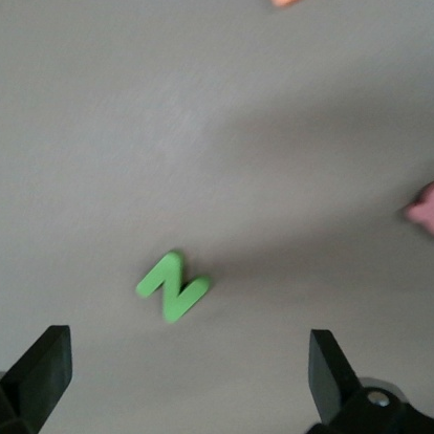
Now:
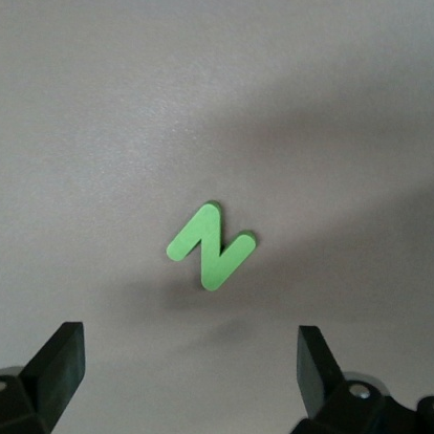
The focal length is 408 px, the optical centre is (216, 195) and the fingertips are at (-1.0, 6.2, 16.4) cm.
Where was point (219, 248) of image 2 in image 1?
[179, 289]
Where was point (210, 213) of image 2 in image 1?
[172, 260]
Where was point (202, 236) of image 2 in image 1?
[165, 279]
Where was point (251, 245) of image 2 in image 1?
[204, 288]
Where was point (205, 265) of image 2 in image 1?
[166, 302]
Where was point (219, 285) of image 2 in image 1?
[177, 318]
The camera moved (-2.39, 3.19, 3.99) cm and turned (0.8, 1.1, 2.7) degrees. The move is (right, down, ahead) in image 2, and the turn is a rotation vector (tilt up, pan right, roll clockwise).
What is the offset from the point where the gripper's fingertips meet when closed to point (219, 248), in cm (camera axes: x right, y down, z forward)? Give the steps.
In image 1: (179, 289)
Lens distortion: small
With the camera's turn undone = (179, 289) rotated by (-0.8, -1.1, -2.7) degrees = (176, 297)
Parallax in y = 297 - 248 = 49 px
Pixels from centre = 297 - 195 = 102 px
Depth = (focal length * move down - pixels from centre * move ahead) / parallax = (408 * 3.19 - 102 * 3.99) / 49 = (1301.52 - 406.98) / 49 = 894.54 / 49 = 18.3 cm
Right of the camera = (x - centre x) * depth / focal length = (219 - 216) * 18.3 / 408 = 0.1 cm
Down from the camera = (y - centre y) * depth / focal length = (248 - 195) * 18.3 / 408 = 2.4 cm
Offset = (right, down, depth) - fingertips = (0.1, 2.4, 18.3) - (-1.0, 6.2, 16.4) = (1.1, -3.8, 1.9) cm
Between the fingers? no
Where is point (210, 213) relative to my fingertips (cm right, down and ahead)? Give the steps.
In image 1: (172, 260)
Lens distortion: small
With the camera's turn undone = (172, 260) rotated by (-0.8, -1.1, -2.7) degrees = (167, 268)
Parallax in y = 268 - 213 = 55 px
Pixels from centre = 268 - 195 = 73 px
Depth = (focal length * move down - pixels from centre * move ahead) / parallax = (408 * 3.19 - 73 * 3.99) / 55 = (1301.52 - 291.27) / 55 = 1010.25 / 55 = 18.4 cm
Right of the camera = (x - centre x) * depth / focal length = (210 - 216) * 18.4 / 408 = -0.3 cm
Down from the camera = (y - centre y) * depth / focal length = (213 - 195) * 18.4 / 408 = 0.8 cm
Offset = (right, down, depth) - fingertips = (-0.3, 0.8, 18.4) - (-1.0, 6.2, 16.4) = (0.7, -5.4, 2.0) cm
Between the fingers? no
